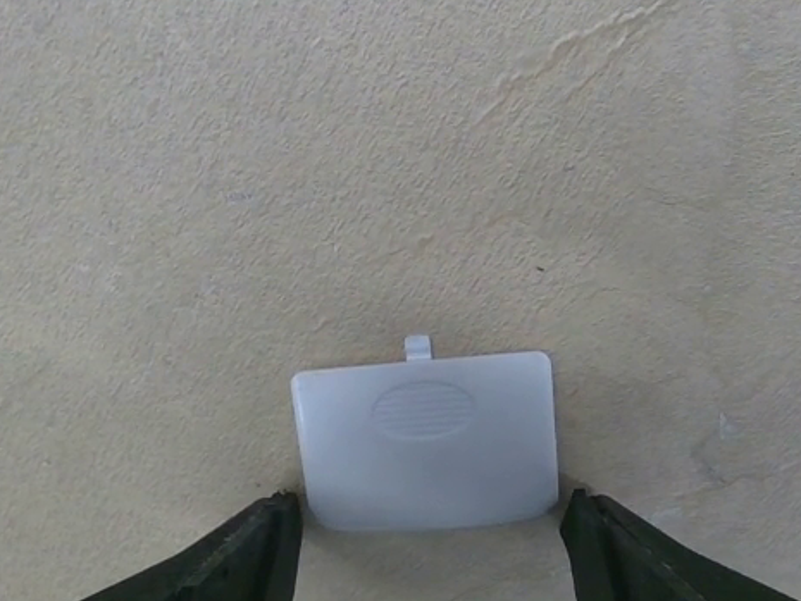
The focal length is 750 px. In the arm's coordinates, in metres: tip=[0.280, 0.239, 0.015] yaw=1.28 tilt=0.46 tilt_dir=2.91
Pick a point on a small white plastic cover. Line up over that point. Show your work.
Small white plastic cover: at (428, 434)
Going straight down, the gripper lands at: (435, 484)
Offset right in the image: about -0.001 m
Offset up in the image: about 0.011 m
Image right, in the arm's axes = (cos(yaw), sin(yaw)) = (cos(1.28), sin(1.28)) = (0.287, 0.958)
Image up, in the arm's axes = (-sin(yaw), cos(yaw)) = (-0.958, 0.287)
Move = offset right * image right + offset up * image up = -0.001 * (0.287, 0.958) + 0.011 * (-0.958, 0.287) = (-0.011, 0.002) m
Goal = tip + move = (0.280, 0.239) + (-0.011, 0.002) = (0.269, 0.241) m
Distance to move = sqrt((-0.011)^2 + 0.002^2) = 0.011 m
Already lined up (within 0.02 m)? 0.011 < 0.02, so yes
